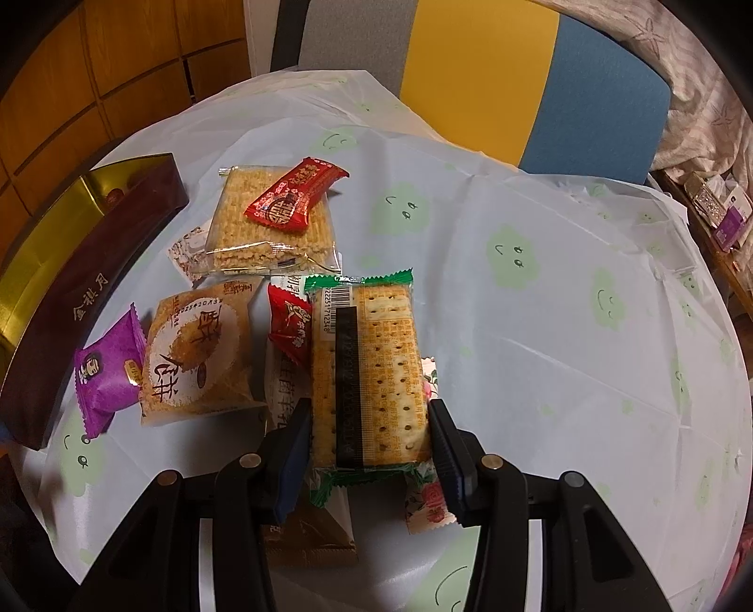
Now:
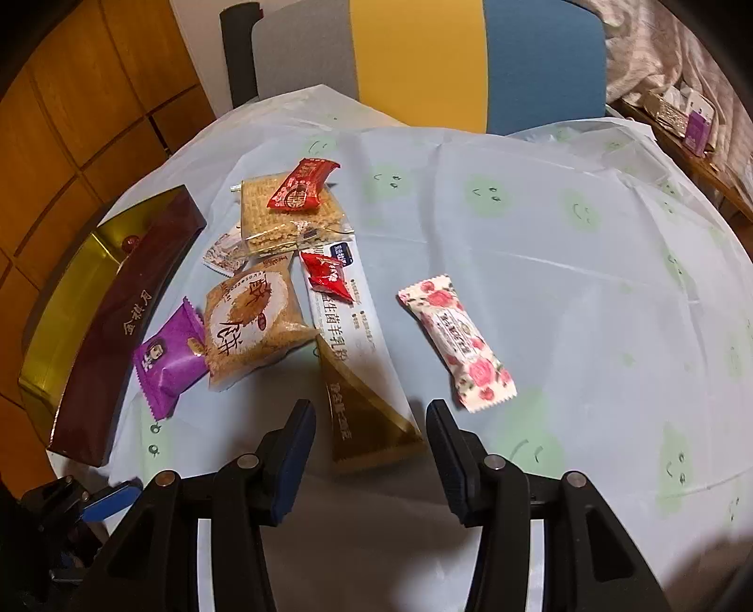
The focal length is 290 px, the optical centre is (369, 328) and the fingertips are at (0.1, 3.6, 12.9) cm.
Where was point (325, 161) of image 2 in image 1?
[332, 167]
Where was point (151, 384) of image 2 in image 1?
[85, 400]
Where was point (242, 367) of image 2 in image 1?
[177, 415]
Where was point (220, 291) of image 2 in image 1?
[170, 308]
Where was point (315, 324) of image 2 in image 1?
[265, 391]
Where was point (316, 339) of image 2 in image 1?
[262, 410]
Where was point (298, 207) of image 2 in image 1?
[280, 223]
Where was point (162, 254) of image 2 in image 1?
[134, 229]
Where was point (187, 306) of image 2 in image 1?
[133, 315]
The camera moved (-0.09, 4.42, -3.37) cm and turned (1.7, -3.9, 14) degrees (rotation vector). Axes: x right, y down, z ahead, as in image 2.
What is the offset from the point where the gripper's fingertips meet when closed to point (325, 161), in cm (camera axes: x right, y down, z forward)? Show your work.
In image 1: (332, 167)
Lens distortion: too large to triangulate
Depth by eye ≈ 21.0 cm
Right of the camera ≈ -3.6 cm
Down from the camera ≈ -13.9 cm
From the fingertips = (right, down, depth) − fingertips = (-3.6, -13.9, 21.0) − (0.1, 3.6, 12.9) = (-3.7, -17.5, 8.1) cm
Between the fingers? no
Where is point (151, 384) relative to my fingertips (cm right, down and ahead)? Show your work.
In image 1: (85, 400)
Lens distortion: too large to triangulate
Depth by eye ≈ 14.2 cm
Right of the camera ≈ -13.6 cm
Down from the camera ≈ 3.5 cm
From the fingertips = (right, down, depth) − fingertips = (-13.6, 3.5, 14.2) − (0.1, 3.6, 12.9) = (-13.7, -0.1, 1.3) cm
Between the fingers? no
